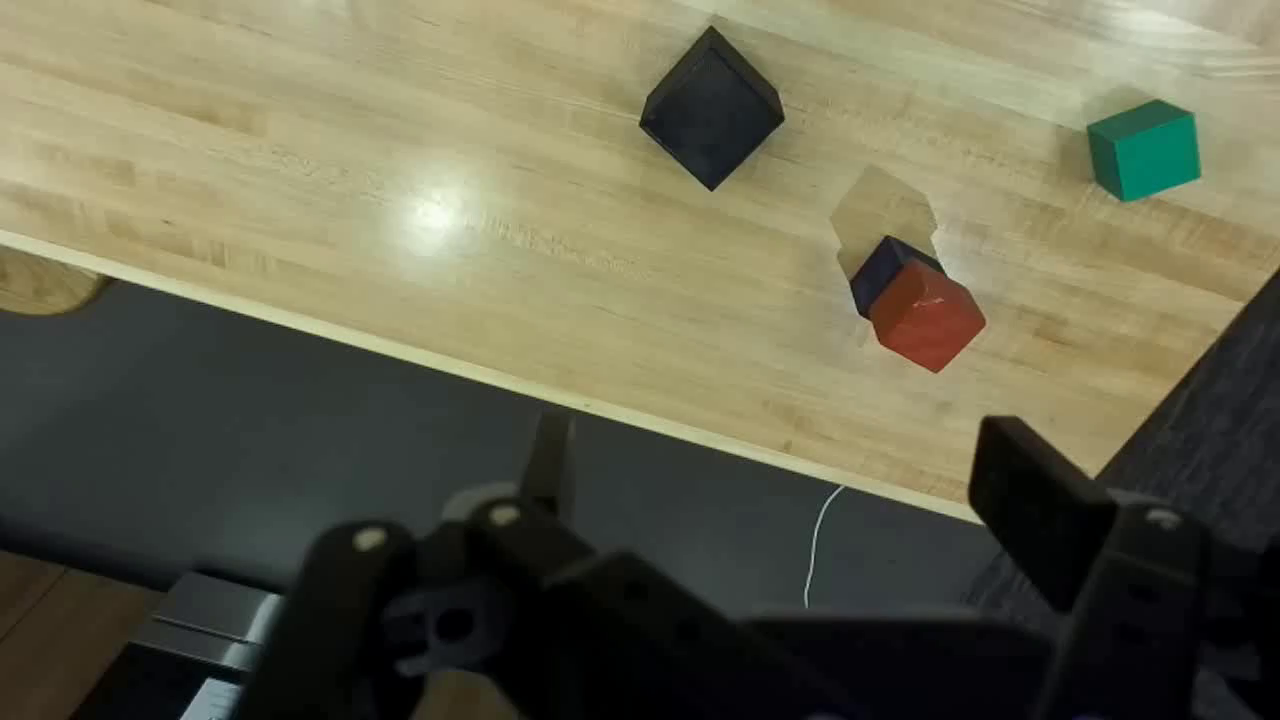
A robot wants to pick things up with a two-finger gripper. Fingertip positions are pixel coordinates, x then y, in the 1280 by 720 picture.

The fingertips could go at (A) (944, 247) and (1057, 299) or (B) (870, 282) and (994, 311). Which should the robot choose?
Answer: B

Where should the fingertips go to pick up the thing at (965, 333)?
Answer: [[867, 346], [942, 250]]

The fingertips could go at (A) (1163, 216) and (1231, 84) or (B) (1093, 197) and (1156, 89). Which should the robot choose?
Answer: B

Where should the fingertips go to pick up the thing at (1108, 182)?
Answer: [[1106, 210], [1166, 77]]

